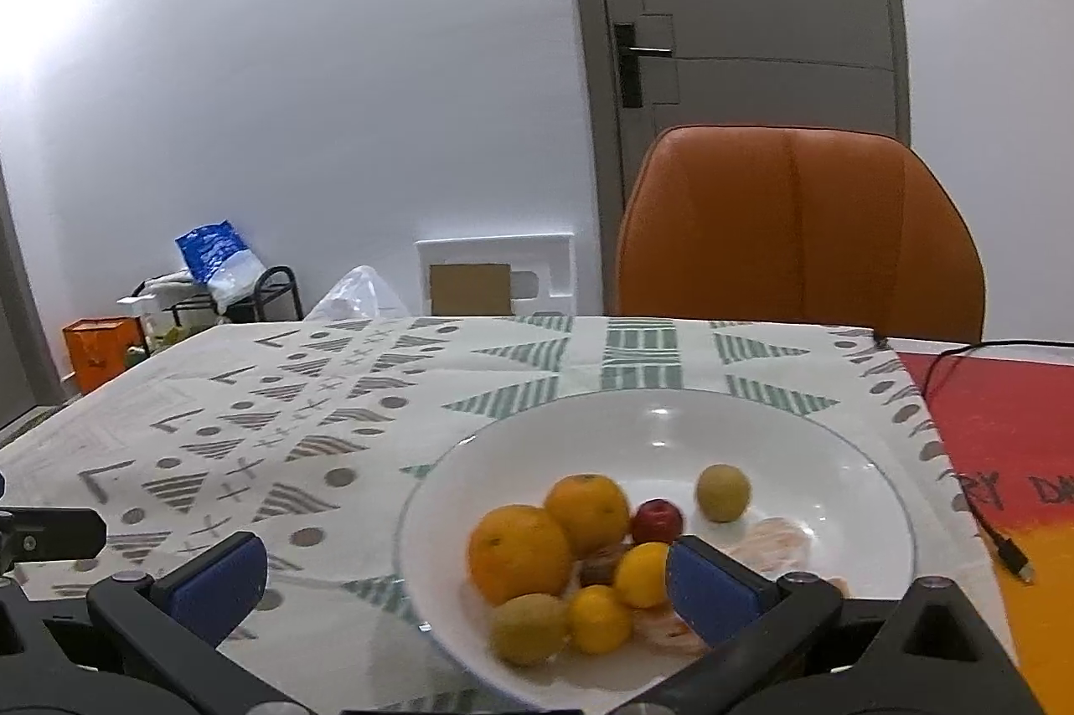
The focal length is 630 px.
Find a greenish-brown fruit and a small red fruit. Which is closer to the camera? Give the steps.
Greenish-brown fruit: pixel (529, 628), depth ≈ 20.0 cm
Small red fruit: pixel (657, 521), depth ≈ 24.7 cm
Depths: 20.0 < 24.7
Answer: greenish-brown fruit
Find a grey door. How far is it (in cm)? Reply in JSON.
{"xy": [756, 4], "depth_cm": 124.3}
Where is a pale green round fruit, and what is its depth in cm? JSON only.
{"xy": [724, 494], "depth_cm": 25.7}
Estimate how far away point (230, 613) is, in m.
0.112
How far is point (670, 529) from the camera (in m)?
0.247
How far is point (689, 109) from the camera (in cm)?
142.8
